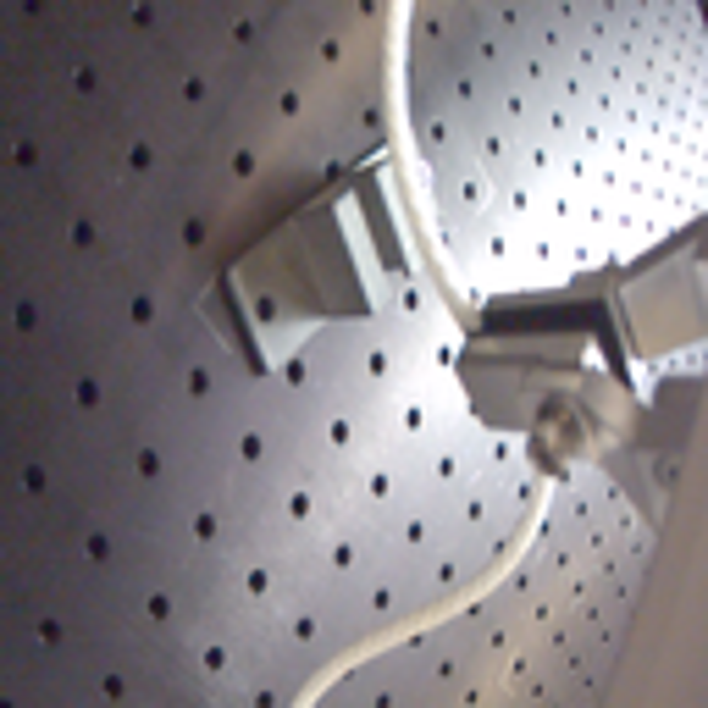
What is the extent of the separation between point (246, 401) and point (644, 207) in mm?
282

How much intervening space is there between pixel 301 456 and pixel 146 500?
5.4 centimetres

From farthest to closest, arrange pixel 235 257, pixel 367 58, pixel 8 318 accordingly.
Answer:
1. pixel 367 58
2. pixel 235 257
3. pixel 8 318

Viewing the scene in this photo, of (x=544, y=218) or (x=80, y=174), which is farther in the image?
(x=544, y=218)

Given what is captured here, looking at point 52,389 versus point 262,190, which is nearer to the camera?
point 52,389

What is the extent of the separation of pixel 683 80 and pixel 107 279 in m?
0.424

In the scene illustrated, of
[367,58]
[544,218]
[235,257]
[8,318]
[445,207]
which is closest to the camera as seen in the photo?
[8,318]

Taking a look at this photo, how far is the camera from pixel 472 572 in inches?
9.76

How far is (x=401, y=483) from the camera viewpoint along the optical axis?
0.221 m

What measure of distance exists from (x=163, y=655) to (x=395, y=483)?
9.8 cm

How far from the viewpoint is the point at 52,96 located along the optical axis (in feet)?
0.472

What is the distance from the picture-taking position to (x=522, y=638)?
272 mm

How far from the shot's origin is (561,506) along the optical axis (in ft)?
0.942

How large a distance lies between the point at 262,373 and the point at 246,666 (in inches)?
2.95

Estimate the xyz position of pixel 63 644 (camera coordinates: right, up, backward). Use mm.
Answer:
(-87, -63, -148)

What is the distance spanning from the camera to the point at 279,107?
187 mm

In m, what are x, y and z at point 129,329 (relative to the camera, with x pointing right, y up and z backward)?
(-0.067, 0.006, -0.160)

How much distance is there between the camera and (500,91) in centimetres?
25.3

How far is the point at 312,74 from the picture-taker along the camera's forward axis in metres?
0.194

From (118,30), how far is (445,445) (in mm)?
168

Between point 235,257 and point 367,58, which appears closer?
point 235,257

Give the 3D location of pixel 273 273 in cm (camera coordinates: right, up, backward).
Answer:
(-2.7, 2.0, -18.4)

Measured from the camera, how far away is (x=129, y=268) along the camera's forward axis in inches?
6.29
